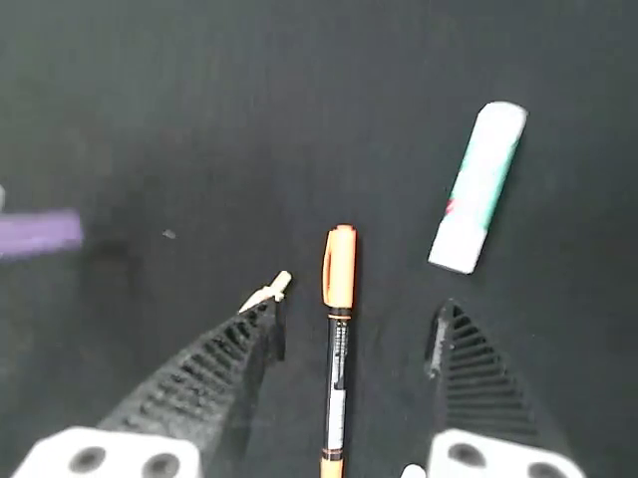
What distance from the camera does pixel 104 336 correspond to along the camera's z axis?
26.1cm

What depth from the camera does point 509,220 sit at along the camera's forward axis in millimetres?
219

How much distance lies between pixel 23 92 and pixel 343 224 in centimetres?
22.0

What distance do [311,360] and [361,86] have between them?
14.6cm

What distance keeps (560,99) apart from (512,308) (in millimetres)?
103

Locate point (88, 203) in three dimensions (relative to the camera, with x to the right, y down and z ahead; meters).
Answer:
(-0.132, -0.019, 0.268)

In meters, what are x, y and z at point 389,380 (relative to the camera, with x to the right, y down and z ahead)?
(0.039, 0.073, 0.227)

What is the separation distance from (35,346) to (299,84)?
0.220 m

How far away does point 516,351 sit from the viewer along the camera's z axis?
0.216 metres

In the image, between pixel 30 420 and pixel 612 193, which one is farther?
pixel 30 420

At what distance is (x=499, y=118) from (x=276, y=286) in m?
0.135

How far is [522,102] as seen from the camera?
220mm

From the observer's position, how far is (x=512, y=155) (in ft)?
0.720

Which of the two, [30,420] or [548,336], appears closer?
[548,336]

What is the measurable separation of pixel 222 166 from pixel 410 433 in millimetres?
170

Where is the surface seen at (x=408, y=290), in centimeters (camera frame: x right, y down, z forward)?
(4.8, 2.8, 22.6)

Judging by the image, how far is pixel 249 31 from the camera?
0.252m

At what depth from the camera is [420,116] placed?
0.229 m

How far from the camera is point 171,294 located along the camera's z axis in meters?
0.253

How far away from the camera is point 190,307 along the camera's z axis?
25.0 cm
